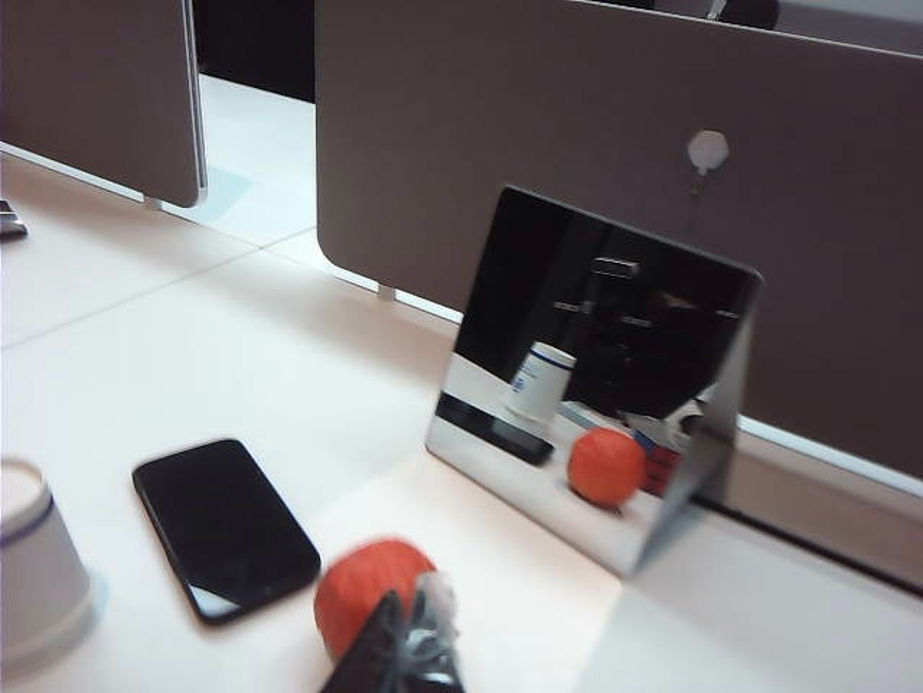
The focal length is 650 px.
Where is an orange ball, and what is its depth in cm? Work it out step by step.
Location: (607, 461)
Opposite edges: (571, 450), (641, 484)
Span in the image = √((641 - 571)² + (484 - 450)²) = 78 px
True span ≈ 5.4 cm
Depth = focal length · true span / span in the image = 650 · 5.4 / 78 = 45.0 cm
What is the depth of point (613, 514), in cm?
46.4
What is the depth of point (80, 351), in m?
0.616
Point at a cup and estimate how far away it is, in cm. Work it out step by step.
Location: (542, 376)
Opposite edges: (525, 417), (555, 348)
Span in the image = √((555 - 525)² + (417 - 348)²) = 75 px
True span ≈ 5.9 cm
Depth = focal length · true span / span in the image = 650 · 5.9 / 75 = 51.1 cm
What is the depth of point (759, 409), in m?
0.617
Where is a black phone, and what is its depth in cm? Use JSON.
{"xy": [238, 552], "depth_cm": 43.0}
